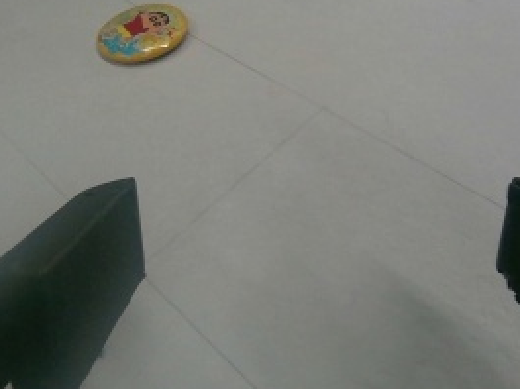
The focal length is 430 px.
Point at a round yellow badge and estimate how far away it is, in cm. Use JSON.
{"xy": [146, 32], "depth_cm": 19.8}
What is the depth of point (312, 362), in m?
0.115
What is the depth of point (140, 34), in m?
0.197
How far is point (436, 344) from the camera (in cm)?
11.6
